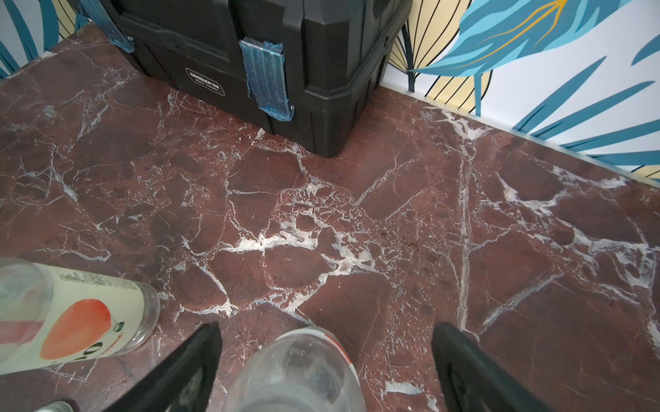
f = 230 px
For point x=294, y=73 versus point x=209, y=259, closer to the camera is point x=294, y=73.
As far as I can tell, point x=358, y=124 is 34.6cm from the camera.
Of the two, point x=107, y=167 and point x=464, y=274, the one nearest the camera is point x=464, y=274.
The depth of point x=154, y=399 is 6.3cm.
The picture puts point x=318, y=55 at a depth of 19.1cm.
